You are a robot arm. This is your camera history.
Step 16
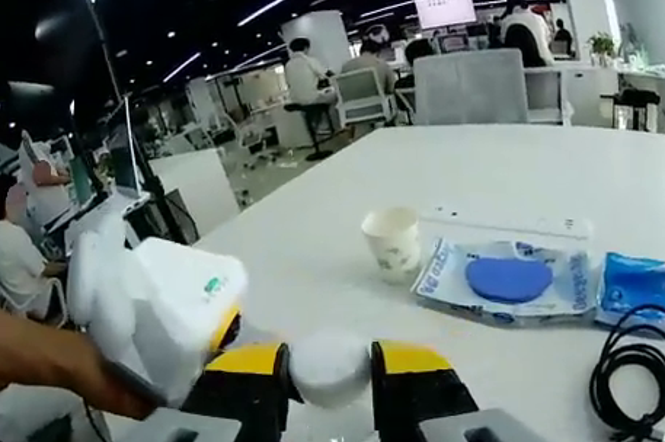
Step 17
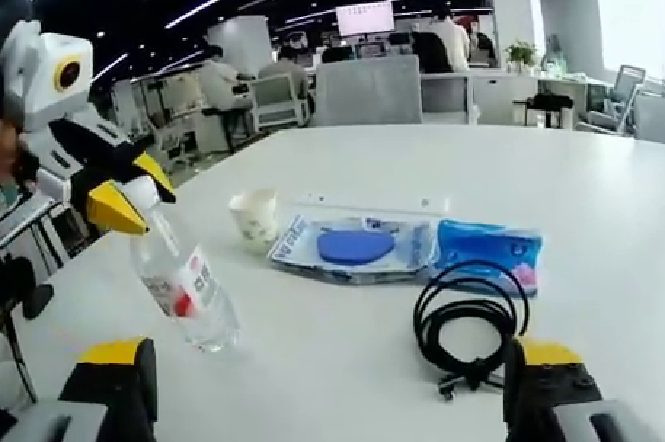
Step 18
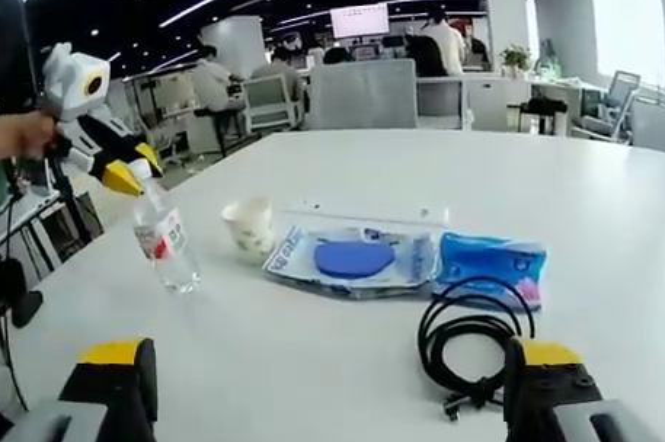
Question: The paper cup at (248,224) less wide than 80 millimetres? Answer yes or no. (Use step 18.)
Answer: Yes

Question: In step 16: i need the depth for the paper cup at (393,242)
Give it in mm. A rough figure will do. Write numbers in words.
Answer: Three hundred seventy-three millimetres

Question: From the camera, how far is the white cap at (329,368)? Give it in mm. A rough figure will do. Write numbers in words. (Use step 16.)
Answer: Ninety-seven millimetres

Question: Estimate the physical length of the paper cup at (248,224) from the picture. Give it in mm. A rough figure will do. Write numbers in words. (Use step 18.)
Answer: Ninety-eight millimetres

